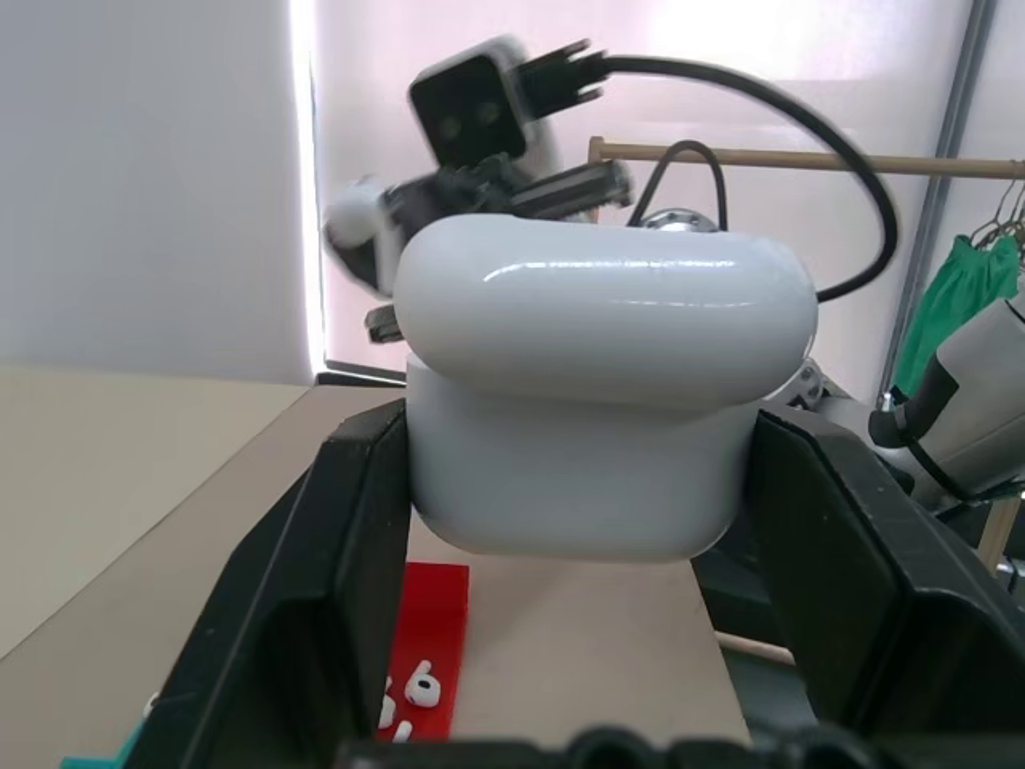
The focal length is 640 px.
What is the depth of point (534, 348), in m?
0.076
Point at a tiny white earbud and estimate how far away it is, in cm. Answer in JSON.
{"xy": [422, 688], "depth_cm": 31.7}
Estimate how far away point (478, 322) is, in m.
0.075
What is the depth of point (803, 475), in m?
0.079
